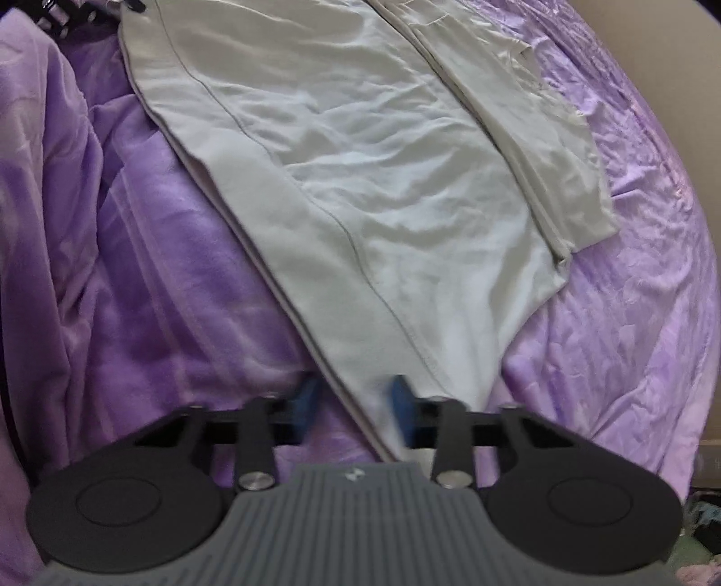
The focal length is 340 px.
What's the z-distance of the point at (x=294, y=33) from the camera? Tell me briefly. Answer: It's 10.6 inches away.
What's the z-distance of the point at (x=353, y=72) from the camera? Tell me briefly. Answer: It's 11.9 inches away.
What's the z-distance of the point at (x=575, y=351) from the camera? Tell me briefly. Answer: It's 12.7 inches away.
